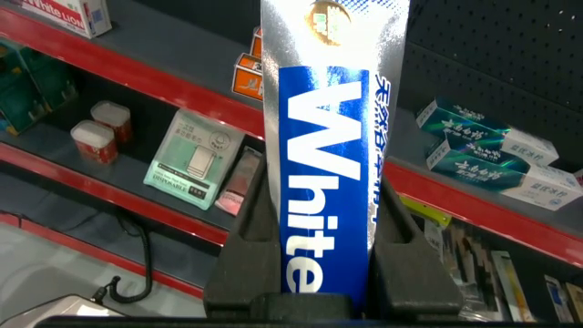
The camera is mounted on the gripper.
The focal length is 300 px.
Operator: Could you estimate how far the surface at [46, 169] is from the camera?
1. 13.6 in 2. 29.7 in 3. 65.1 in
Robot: 2.
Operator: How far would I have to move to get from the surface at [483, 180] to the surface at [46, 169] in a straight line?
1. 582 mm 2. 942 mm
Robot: 2.
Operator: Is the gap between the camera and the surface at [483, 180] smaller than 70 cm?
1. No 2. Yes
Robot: 2.
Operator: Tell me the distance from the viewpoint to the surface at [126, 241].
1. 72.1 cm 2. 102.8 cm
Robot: 2.
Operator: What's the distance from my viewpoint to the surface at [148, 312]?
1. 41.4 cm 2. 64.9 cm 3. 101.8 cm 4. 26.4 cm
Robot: 3.
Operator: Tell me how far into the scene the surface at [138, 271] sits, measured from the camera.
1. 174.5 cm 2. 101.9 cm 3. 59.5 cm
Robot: 2.
